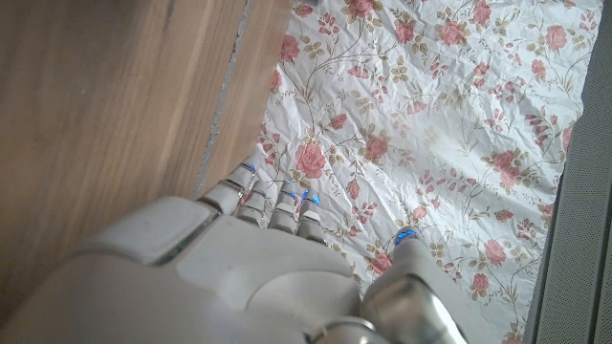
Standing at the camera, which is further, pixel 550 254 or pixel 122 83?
pixel 550 254

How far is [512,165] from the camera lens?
56.3 cm

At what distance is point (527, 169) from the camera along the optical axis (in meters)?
0.561

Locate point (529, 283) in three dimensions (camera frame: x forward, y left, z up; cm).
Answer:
(56.4, -57.8, -25.3)

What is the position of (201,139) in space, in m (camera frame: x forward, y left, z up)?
(0.237, 0.120, 0.040)

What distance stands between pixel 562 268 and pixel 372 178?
0.531m

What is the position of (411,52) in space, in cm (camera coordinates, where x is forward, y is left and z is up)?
(53.5, -25.5, 29.4)

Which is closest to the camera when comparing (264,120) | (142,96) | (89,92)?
(89,92)

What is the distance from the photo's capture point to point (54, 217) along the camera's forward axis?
0.107m

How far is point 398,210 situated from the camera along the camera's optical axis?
0.536 metres

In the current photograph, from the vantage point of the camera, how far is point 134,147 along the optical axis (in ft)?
0.477

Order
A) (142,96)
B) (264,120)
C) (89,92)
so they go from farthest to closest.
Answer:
(264,120)
(142,96)
(89,92)

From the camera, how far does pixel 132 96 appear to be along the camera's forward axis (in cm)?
13.3

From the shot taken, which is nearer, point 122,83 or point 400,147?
point 122,83

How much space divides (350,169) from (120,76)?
1.525ft

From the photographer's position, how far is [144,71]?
13.8 cm

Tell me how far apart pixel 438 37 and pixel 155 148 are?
0.639m

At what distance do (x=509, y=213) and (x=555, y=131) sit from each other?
221 mm

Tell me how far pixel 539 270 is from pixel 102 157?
34.69 inches

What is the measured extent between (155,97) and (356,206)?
0.452 metres

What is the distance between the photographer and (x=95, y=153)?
11.9 cm

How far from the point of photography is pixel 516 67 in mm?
545
